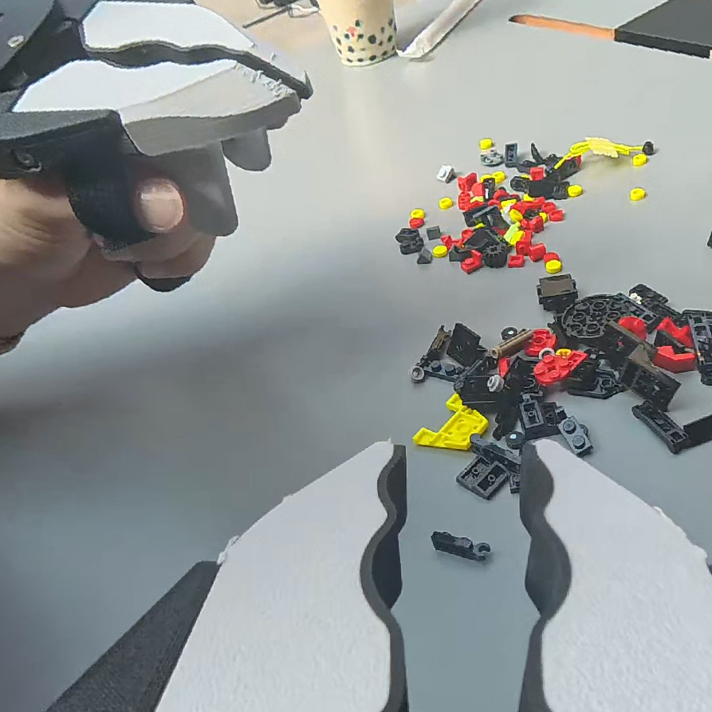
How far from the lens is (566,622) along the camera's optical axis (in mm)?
74

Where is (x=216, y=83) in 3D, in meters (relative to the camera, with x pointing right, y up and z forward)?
(-0.040, 0.081, 0.243)

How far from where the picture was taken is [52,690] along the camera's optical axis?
23.6 cm

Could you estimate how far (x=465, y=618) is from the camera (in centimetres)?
20.7

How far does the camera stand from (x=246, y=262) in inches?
17.52

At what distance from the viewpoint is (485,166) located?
0.462 meters

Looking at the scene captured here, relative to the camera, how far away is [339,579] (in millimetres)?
87

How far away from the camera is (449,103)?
561 mm

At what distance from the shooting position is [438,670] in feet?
0.639

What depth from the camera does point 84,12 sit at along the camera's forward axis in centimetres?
28.9
